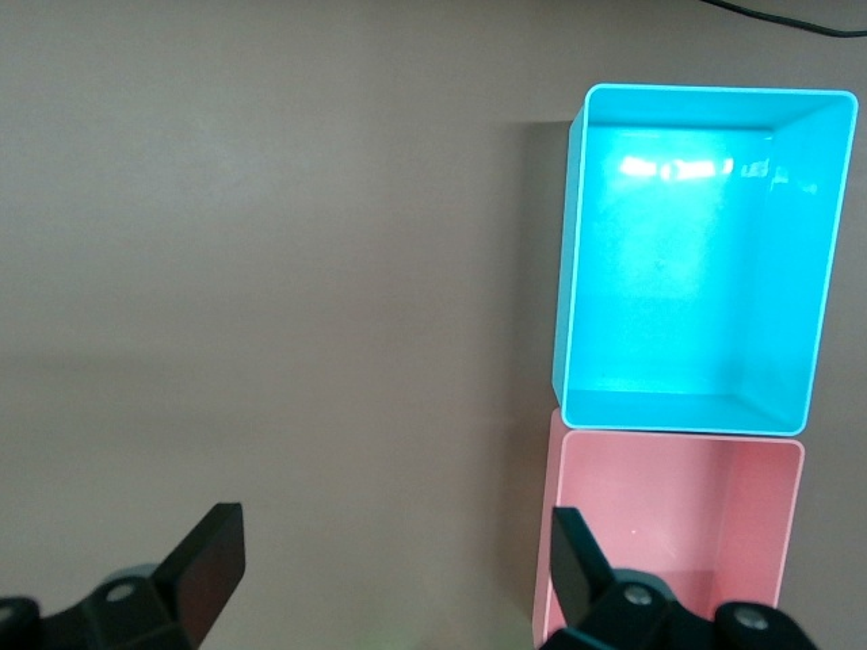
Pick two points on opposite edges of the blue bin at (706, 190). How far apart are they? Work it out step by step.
True size ≈ 32.3 cm
Edge pixels: (692, 431), (715, 88)
Apparent size = sqrt((715 - 692)^2 + (431 - 88)^2) = 344 px
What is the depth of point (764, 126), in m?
0.55
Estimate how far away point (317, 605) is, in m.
0.66
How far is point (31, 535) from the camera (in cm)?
65.5
